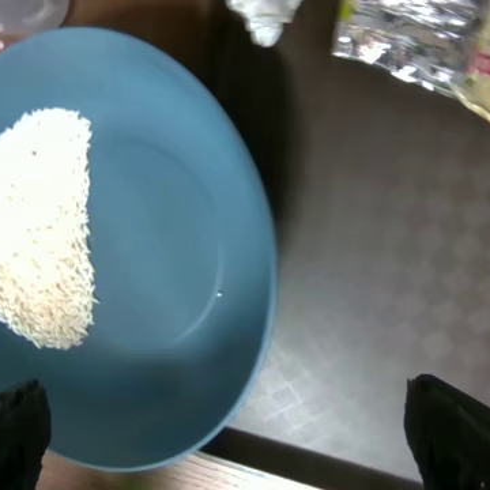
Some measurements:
Is more or less of the light-blue bowl at (146,388) found on the photo's right half than on its left half? -> less
Where, right or left, would the light-blue bowl at (146,388) be in a left-right mirrored copy of the picture? -> right
